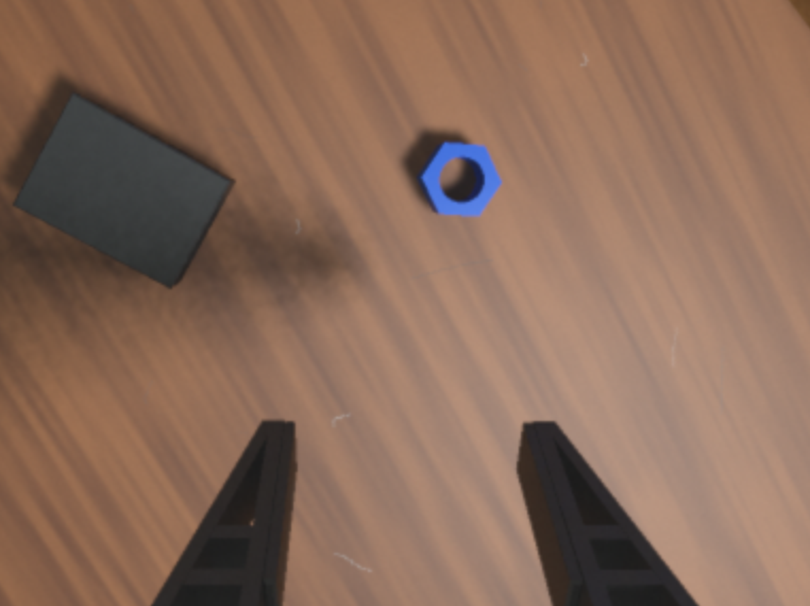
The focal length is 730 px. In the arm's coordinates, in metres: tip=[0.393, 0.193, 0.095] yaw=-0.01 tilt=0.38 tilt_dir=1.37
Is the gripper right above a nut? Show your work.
Nut: pixel (481, 173)
Where the gripper would land: (373, 359)
Offset right in the image ~ 0.028 m
Offset up in the image ~ 0.054 m
Image right, in the arm's axes = (cos(yaw), sin(yaw)) = (cos(-0.01), sin(-0.01)) = (1.000, -0.010)
Image up, in the arm's axes = (-sin(yaw), cos(yaw)) = (0.010, 1.000)
Move = offset right * image right + offset up * image up = 0.028 * (1.000, -0.010) + 0.054 * (0.010, 1.000) = (0.029, 0.054) m
Target = tip + move = (0.393, 0.193) + (0.029, 0.054) = (0.422, 0.247) m
Distance to move = sqrt(0.029**2 + 0.054**2) = 0.061 m
Lined up (within 0.02 m)? 0.061 >= 0.02, so no
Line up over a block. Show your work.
Block: pixel (124, 192)
Where the gripper would land: (373, 359)
Offset right in the image ~ -0.065 m
Offset up in the image ~ 0.048 m
Image right, in the arm's axes = (cos(yaw), sin(yaw)) = (cos(-0.01), sin(-0.01)) = (1.000, -0.010)
Image up, in the arm's axes = (-sin(yaw), cos(yaw)) = (0.010, 1.000)
Move = offset right * image right + offset up * image up = -0.065 * (1.000, -0.010) + 0.048 * (0.010, 1.000) = (-0.065, 0.049) m
Target = tip + move = (0.393, 0.193) + (-0.065, 0.049) = (0.328, 0.242) m
Distance to move = sqrt((-0.065)**2 + 0.049**2) = 0.081 m
Lined up before moving (within 0.02 m)? 0.081 >= 0.02, so no
